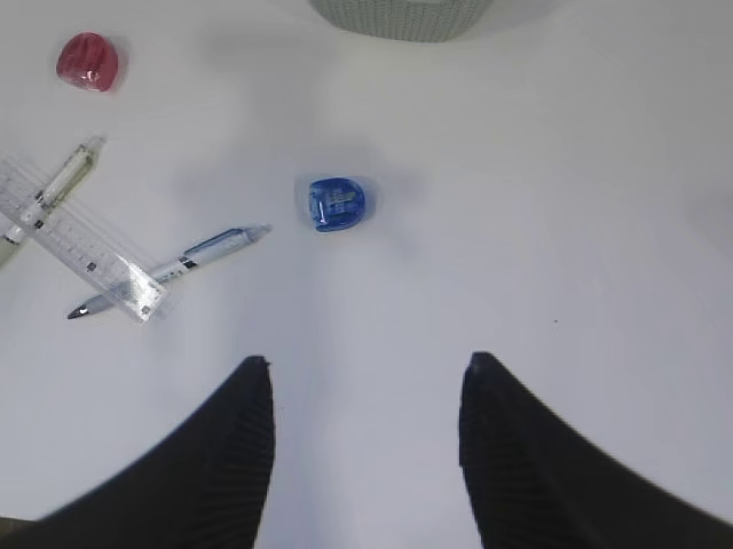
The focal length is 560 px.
The range from the camera to the blue pencil sharpener near (335, 205) is 0.40 m.
The lateral and vertical move bringing the gripper in line with the red pencil sharpener near (87, 60) is 0.20 m left and 0.03 m up.
The off-center distance of the ruler from the gripper centerline is 0.20 m left.
Relative to the jaws, the side-to-side position of the pen is 0.13 m left.
To grasp the blue pencil sharpener near (335, 205), the jaws have to slide left.
